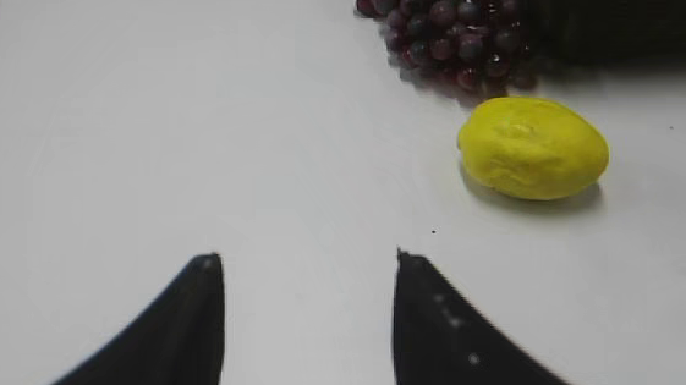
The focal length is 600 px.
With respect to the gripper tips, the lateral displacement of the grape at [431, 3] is 10.3 centimetres to the right.
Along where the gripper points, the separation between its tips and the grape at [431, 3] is 38.5 centimetres.
